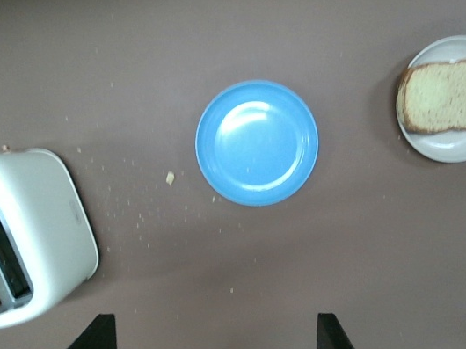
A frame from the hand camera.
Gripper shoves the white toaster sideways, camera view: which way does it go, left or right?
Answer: left
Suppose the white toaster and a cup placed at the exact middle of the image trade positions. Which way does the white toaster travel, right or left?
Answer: right
